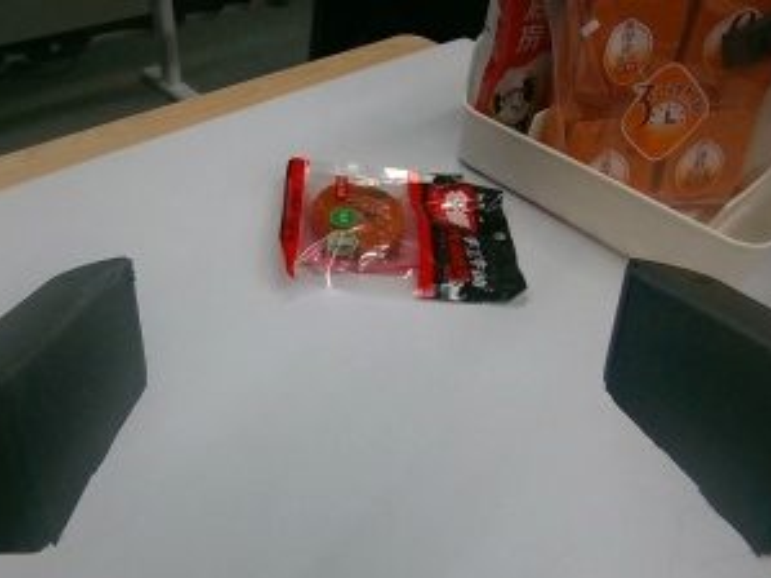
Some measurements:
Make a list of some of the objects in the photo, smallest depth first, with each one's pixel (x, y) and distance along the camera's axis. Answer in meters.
- red black snack package: [468, 251]; 0.360 m
- red snack bag: [444, 233]; 0.365 m
- red snack bag: [514, 86]; 0.393 m

